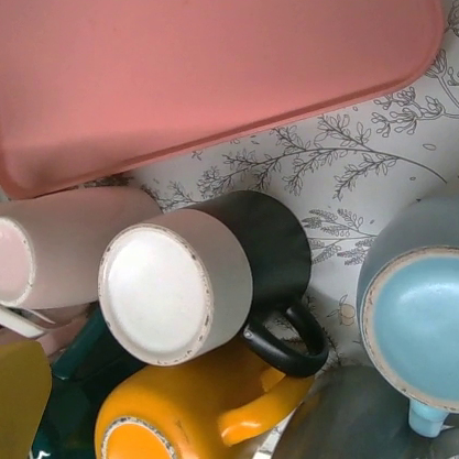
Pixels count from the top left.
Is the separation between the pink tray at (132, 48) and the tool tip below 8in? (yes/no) no
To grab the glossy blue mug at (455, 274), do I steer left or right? right
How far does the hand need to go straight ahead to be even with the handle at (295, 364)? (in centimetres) 9.2cm
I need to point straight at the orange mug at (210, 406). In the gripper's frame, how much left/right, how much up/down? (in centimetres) left 2.4cm, down 11.6cm
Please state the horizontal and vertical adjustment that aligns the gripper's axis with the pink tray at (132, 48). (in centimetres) left 9.2cm, up 3.5cm
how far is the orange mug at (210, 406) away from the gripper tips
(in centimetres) 14.4cm
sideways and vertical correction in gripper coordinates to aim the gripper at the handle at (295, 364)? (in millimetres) right 19mm, down 99mm
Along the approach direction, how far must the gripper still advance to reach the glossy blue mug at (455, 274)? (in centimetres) 4.6cm
